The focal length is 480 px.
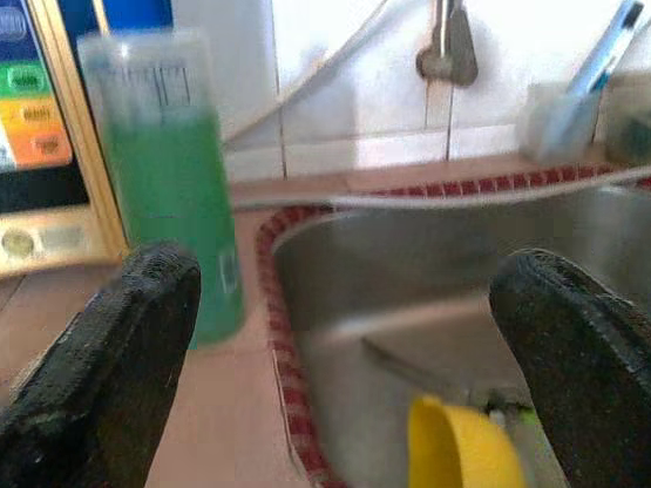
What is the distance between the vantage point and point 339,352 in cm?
47.8

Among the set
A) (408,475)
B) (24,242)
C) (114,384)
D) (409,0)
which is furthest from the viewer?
(409,0)

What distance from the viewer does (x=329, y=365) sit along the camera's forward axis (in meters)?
0.461

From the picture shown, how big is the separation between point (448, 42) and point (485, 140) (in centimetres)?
14.8

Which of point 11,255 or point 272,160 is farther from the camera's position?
point 272,160

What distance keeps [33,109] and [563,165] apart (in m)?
0.486

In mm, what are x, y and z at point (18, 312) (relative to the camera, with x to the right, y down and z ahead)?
(-203, 45, 307)

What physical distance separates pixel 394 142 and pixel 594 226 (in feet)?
0.746

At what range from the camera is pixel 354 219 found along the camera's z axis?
1.482 feet

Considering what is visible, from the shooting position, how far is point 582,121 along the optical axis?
486 mm

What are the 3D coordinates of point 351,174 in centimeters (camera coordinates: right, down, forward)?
(2.8, -7.6, 51.2)

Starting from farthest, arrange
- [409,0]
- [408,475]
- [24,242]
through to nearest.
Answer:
[409,0] → [408,475] → [24,242]

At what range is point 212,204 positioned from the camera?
0.784 feet

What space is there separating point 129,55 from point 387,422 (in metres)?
0.358

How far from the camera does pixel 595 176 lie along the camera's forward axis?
0.492 meters

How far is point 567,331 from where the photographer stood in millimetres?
80

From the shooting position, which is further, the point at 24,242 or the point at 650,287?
the point at 650,287

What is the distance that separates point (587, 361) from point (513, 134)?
0.513 meters

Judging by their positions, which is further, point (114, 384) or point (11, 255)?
point (11, 255)

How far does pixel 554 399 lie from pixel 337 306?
0.400 m

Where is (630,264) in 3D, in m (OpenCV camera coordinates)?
(0.313, 0.021, 0.491)

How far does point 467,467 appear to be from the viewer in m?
0.267

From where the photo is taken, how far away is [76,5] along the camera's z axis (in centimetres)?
24.1
